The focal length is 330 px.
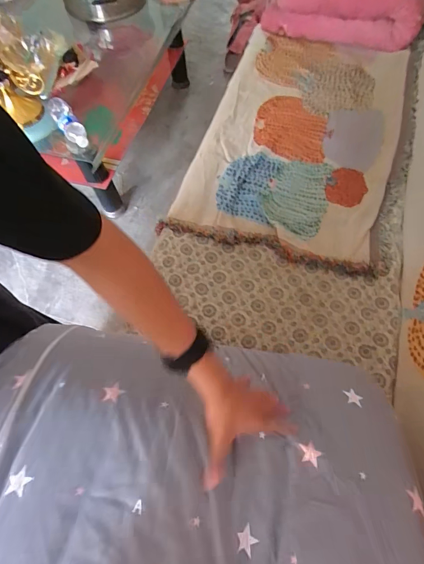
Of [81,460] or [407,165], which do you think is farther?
[407,165]

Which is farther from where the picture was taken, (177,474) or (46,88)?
(46,88)

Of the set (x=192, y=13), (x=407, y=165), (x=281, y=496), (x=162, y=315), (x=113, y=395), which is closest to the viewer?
(x=162, y=315)

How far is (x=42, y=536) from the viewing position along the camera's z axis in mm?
401

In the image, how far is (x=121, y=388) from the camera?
49.1 centimetres

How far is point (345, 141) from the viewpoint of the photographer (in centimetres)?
104.9

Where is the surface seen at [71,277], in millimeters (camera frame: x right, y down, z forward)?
(-572, -18, 1377)

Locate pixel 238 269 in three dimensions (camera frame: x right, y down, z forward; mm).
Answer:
(70, -33, 862)

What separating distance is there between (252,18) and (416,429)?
2.10m

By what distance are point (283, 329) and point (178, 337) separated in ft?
1.45

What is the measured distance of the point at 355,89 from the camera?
1167 millimetres

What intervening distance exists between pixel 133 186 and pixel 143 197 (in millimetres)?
81

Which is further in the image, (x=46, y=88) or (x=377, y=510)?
(x=46, y=88)

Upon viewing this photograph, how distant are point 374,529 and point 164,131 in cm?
168.9

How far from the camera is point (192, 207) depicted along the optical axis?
3.137 ft

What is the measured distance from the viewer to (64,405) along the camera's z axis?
474 mm

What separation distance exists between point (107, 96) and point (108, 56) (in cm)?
16.2

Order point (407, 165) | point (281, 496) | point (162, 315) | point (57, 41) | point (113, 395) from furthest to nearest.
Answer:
point (57, 41), point (407, 165), point (113, 395), point (281, 496), point (162, 315)

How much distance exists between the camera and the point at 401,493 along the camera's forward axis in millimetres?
430

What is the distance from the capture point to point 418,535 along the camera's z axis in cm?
40.3

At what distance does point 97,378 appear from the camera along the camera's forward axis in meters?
0.50

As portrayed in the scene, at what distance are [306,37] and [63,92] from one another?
3.378 ft

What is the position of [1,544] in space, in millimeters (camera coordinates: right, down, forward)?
(-243, 304, 396)
